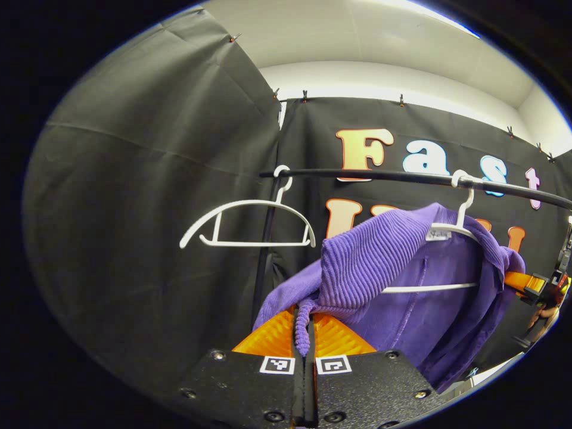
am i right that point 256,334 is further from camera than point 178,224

No.

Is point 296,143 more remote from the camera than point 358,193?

Yes.

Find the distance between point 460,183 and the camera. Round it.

Approximately 0.09 m.

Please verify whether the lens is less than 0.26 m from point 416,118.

No.

